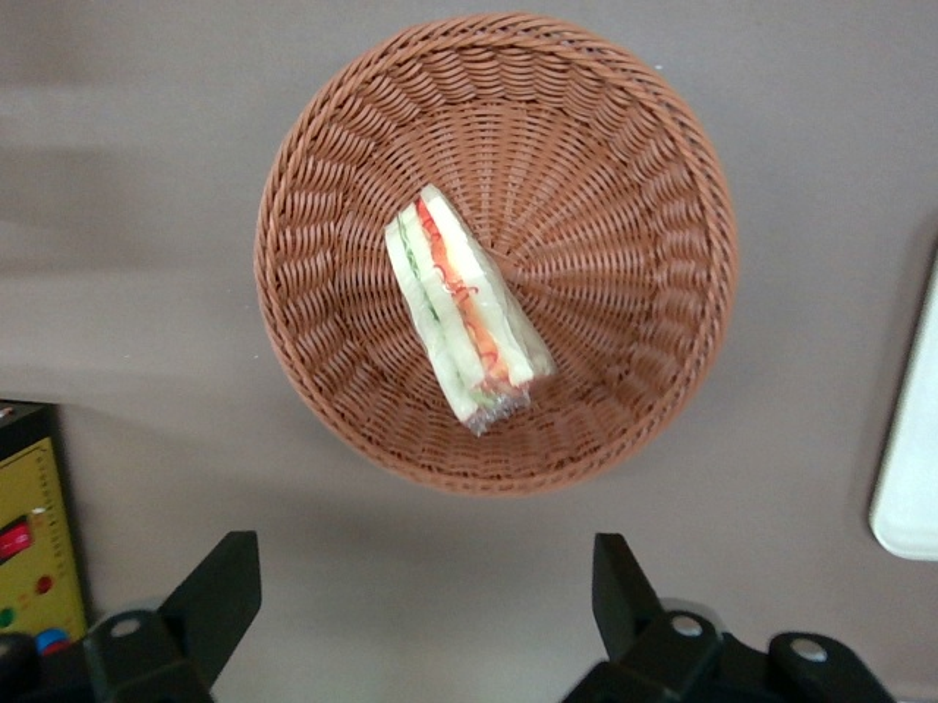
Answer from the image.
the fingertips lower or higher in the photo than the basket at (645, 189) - Lower
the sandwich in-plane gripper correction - 7 millimeters right, 46 millimeters up
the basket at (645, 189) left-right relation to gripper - Right
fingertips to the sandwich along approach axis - 154 millimeters
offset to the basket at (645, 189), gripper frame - 122 millimeters right, 125 millimeters up, 218 millimeters forward
